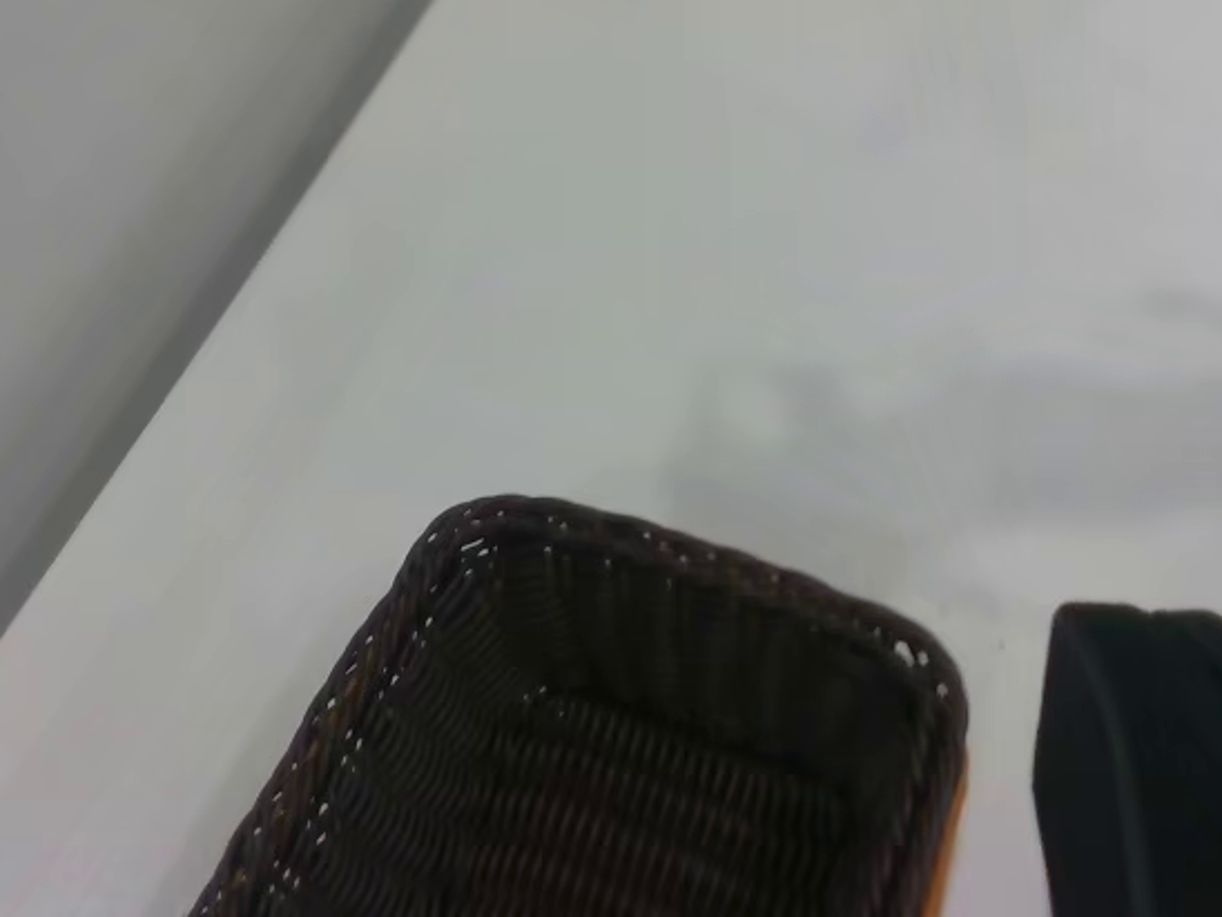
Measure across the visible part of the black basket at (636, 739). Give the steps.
Physical size ≈ 23.3 cm
Edge pixels: (311, 706), (966, 706)
Apparent size = 966 − 311 = 655 px
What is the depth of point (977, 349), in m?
0.697
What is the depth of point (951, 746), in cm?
44.6
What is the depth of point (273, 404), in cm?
74.6
